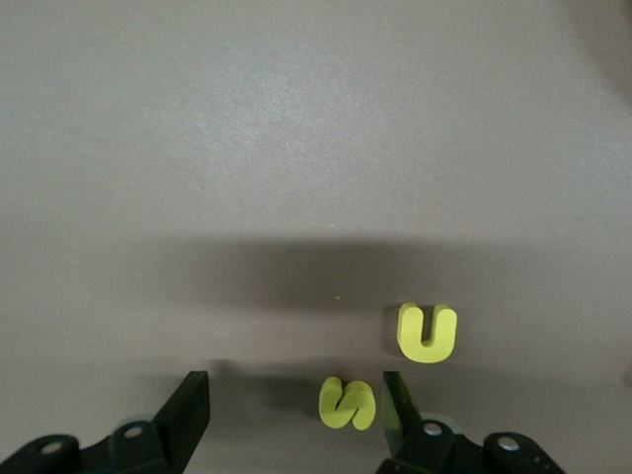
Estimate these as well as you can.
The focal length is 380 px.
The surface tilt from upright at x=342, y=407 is 86 deg.
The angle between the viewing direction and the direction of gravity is 6 deg.
